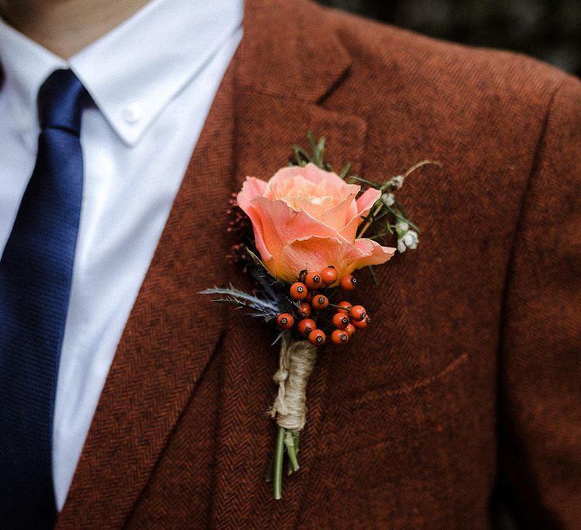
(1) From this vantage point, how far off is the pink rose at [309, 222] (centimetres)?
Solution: 29.7 centimetres or so.
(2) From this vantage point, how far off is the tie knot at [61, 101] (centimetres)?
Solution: 38.2 centimetres or so.
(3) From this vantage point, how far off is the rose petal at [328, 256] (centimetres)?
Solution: 30.0 centimetres or so.
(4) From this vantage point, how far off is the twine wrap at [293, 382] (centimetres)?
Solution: 32.6 centimetres or so.
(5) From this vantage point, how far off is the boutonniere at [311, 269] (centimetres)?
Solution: 30.2 centimetres or so.
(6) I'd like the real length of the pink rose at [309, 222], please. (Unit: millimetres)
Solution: Around 60 millimetres long.
